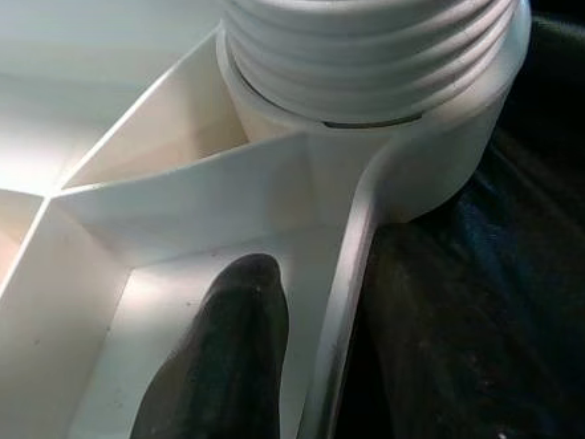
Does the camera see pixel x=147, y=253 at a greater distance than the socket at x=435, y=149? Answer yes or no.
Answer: yes
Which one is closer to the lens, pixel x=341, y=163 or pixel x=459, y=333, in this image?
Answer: pixel x=459, y=333
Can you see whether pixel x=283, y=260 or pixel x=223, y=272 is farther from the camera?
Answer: pixel x=283, y=260
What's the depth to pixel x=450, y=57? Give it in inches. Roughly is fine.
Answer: 3in
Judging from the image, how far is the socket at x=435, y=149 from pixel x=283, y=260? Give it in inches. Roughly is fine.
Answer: 2in
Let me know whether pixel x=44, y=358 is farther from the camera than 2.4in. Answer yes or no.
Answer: yes
